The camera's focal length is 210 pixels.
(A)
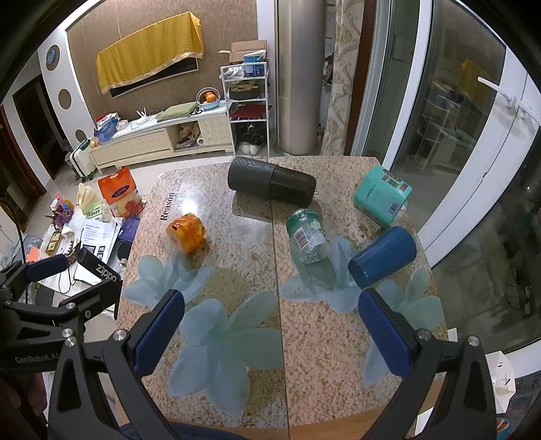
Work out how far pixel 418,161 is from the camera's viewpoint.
I'd estimate 63.6 inches.

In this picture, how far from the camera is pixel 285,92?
It's about 51.4 inches away.

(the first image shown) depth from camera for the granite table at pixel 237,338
About 11.7 inches.

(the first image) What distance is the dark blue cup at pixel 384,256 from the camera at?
Estimated at 12.0 inches.

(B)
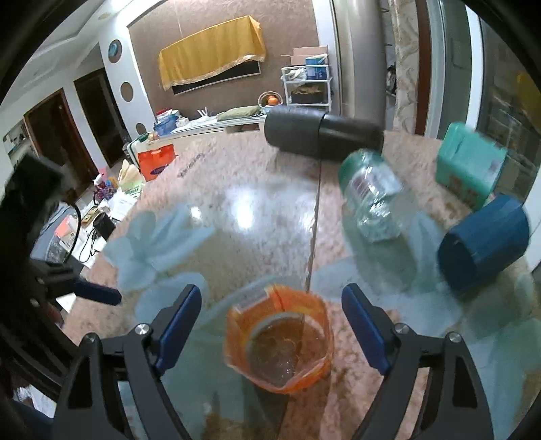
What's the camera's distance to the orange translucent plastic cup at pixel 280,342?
Roughly 5.7 inches from the viewpoint.

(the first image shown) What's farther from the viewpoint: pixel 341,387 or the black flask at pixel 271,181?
The black flask at pixel 271,181, I'd say.

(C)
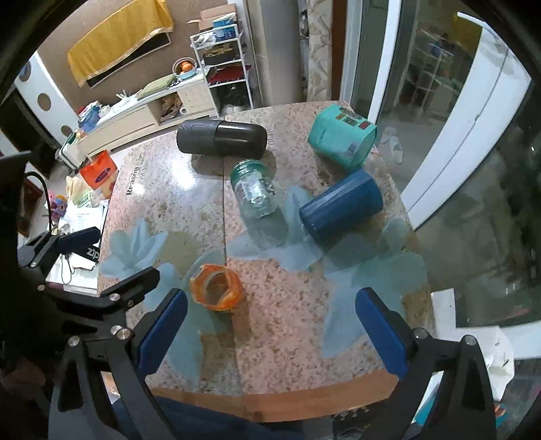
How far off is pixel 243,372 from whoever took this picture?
Approximately 10.0 inches.

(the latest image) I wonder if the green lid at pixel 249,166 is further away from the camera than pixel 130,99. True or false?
False

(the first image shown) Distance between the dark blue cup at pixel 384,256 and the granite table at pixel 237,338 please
Roughly 10.8 inches.

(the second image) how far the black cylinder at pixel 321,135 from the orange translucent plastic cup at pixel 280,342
I get 9.9 inches.

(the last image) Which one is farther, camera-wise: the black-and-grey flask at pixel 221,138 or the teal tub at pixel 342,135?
The more distant is the black-and-grey flask.

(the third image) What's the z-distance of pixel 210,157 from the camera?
Approximately 16.4 inches.

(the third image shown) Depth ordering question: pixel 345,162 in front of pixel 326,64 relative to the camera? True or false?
True

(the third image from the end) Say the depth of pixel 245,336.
11.8 inches from the camera.

